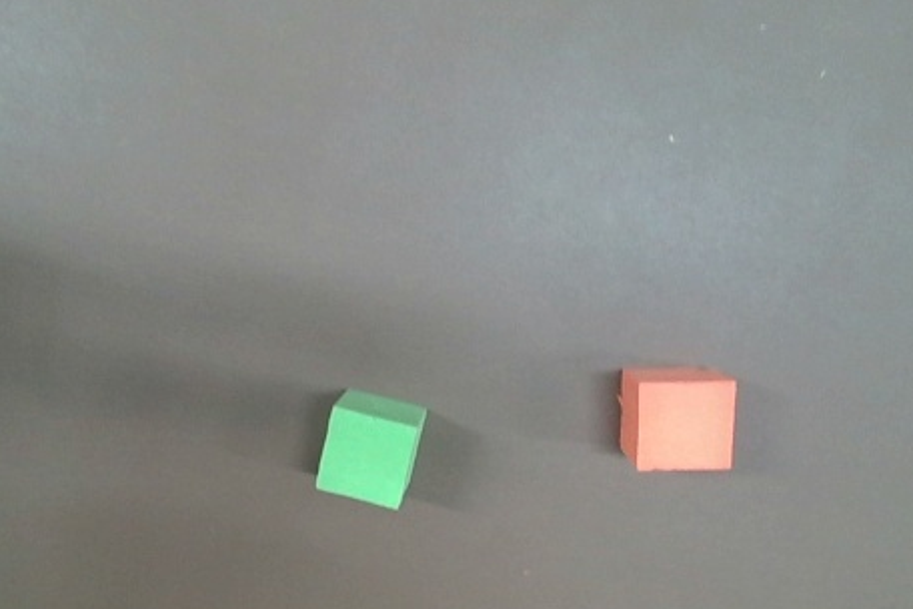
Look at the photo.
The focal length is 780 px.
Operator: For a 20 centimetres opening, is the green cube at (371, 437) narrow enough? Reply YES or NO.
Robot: YES
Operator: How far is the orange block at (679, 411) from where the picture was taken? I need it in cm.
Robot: about 49.4 centimetres
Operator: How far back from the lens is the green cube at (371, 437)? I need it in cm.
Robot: about 51.9 centimetres
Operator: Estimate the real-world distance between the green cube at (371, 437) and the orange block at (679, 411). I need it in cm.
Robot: about 20.1 centimetres
